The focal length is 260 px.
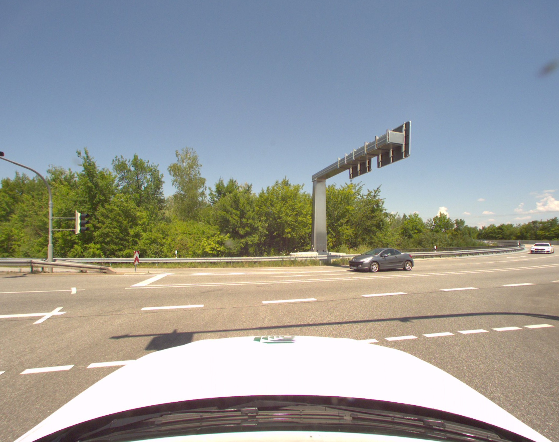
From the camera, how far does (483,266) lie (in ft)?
57.5

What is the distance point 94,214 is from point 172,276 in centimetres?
1506

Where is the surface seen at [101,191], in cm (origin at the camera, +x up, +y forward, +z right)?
(267, 2372, -1664)

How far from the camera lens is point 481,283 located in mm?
9754

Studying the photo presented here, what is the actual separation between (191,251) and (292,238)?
11.3 meters

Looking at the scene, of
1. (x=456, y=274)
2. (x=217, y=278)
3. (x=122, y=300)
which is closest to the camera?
(x=122, y=300)

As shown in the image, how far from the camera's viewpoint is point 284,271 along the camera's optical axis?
15249 millimetres

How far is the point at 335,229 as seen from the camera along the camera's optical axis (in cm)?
3013

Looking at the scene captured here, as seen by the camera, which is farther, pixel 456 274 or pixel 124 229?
pixel 124 229

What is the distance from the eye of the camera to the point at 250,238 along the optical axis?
21823 millimetres

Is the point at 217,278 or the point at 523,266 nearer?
the point at 217,278

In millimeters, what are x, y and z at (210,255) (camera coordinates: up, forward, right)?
(-2919, 22020, -6024)

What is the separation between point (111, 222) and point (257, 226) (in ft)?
41.3

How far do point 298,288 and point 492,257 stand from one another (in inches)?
1152

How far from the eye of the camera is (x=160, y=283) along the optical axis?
10.2m

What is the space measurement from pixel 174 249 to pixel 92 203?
866 cm

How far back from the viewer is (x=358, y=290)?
8.30 m

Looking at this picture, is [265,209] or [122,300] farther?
[265,209]

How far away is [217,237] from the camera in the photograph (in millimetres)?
21647

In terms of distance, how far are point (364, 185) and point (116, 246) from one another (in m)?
28.7

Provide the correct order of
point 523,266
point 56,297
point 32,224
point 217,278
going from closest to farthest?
1. point 56,297
2. point 217,278
3. point 523,266
4. point 32,224

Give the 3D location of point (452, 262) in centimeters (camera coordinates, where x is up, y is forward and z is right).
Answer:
(-351, 2228, 1466)

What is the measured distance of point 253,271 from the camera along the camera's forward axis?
16.0 meters
